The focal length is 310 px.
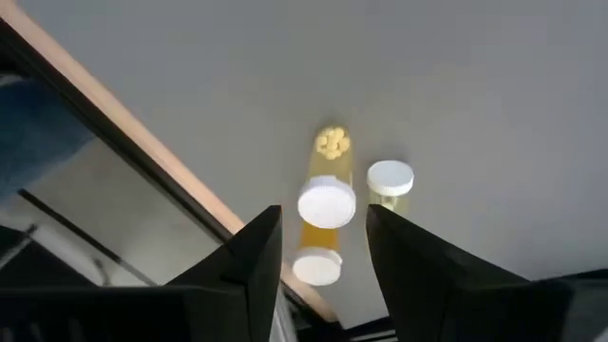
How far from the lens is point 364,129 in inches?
7.04

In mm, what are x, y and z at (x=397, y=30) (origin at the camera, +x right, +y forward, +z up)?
(46, 146, 66)

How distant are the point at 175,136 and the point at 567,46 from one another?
21.5 centimetres

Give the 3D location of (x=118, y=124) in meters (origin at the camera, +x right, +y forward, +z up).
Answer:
(-0.121, 0.203, 0.030)

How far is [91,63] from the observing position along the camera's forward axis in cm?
18.0

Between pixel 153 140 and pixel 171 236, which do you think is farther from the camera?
pixel 171 236

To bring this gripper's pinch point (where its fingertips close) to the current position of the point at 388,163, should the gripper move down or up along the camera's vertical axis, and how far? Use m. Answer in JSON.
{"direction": "up", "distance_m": 0.022}

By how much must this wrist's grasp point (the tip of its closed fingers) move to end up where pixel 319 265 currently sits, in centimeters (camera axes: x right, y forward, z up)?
(-0.1, 5.6, -3.2)

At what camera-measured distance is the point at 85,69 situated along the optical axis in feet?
0.60

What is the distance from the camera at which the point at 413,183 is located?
0.641 ft

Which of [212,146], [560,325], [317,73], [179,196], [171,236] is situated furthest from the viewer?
[171,236]

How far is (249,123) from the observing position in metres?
0.19

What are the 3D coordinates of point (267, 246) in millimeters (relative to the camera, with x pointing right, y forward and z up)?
(-8, 75, -18)

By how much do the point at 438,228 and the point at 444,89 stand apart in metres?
0.10

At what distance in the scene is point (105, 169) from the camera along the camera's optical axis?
230 mm

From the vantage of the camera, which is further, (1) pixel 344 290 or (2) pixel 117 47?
(1) pixel 344 290

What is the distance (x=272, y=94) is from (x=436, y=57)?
0.09 metres

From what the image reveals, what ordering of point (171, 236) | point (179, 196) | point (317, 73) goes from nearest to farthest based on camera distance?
point (317, 73) → point (179, 196) → point (171, 236)

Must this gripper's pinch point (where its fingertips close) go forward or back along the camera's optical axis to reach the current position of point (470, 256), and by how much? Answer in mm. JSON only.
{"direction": "back", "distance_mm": 40}

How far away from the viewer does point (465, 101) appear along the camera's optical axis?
160 millimetres

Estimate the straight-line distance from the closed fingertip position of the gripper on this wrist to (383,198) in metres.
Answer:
0.09

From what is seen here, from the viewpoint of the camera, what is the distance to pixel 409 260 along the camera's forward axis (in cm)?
7.5

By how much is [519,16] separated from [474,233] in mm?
136

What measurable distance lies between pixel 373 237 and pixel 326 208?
1.60 inches

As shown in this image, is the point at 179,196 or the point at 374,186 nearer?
the point at 374,186

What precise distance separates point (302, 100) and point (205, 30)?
0.202 feet

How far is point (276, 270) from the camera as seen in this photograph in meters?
0.09
